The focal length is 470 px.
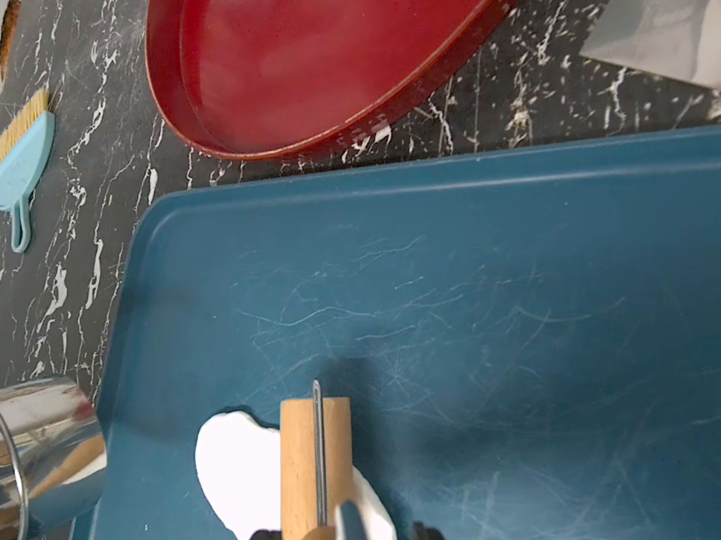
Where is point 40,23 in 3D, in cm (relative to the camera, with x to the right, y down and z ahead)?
(-34.8, -24.9, 50.4)

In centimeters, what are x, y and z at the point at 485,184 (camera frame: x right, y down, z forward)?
(5.3, -3.4, 20.1)

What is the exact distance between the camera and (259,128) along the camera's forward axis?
0.283 m

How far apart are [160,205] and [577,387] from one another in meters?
0.271

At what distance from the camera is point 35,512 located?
0.205 metres

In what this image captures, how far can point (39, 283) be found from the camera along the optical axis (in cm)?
39.0

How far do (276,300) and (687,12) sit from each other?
0.680ft

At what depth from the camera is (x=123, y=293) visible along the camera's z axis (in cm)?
31.4

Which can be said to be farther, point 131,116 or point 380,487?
point 131,116

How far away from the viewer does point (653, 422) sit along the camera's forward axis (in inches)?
5.95

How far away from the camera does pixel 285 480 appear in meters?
0.167

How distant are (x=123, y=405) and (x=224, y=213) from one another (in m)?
0.136

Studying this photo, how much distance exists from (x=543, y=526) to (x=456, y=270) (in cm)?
9.4

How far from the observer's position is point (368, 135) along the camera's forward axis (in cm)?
24.0

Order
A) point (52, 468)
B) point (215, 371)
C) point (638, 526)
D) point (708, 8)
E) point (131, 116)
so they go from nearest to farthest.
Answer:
point (638, 526) → point (708, 8) → point (52, 468) → point (215, 371) → point (131, 116)

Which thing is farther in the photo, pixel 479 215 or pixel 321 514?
pixel 479 215

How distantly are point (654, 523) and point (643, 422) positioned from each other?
0.029 meters

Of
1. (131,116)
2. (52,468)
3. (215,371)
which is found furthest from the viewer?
(131,116)

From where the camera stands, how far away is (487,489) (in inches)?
6.76

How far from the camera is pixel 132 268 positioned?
1.044 feet

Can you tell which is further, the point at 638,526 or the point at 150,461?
the point at 150,461

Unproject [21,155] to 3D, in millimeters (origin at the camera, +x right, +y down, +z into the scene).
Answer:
(-334, -104, 452)

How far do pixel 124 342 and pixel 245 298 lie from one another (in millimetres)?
113
